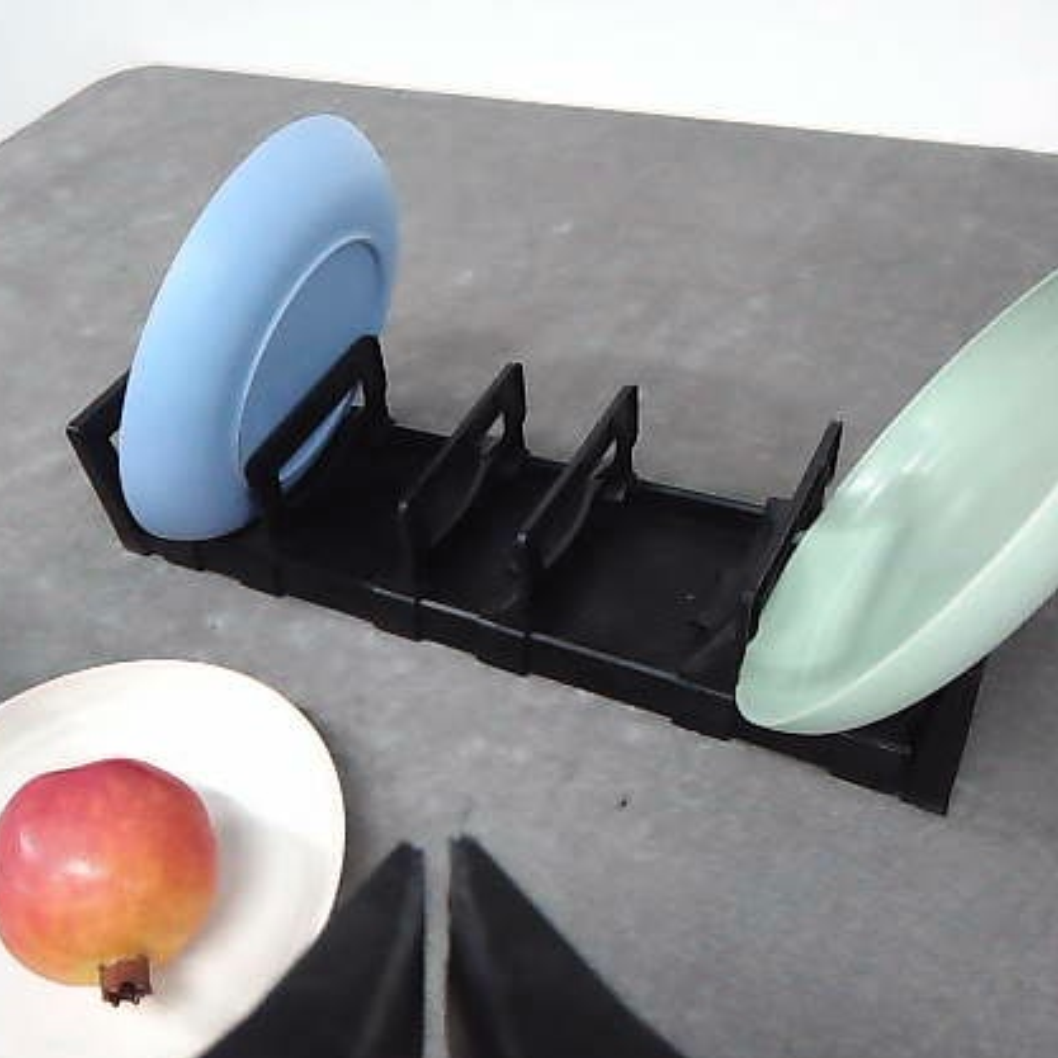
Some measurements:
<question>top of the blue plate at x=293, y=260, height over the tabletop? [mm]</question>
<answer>around 186mm</answer>
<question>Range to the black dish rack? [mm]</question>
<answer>around 522mm</answer>
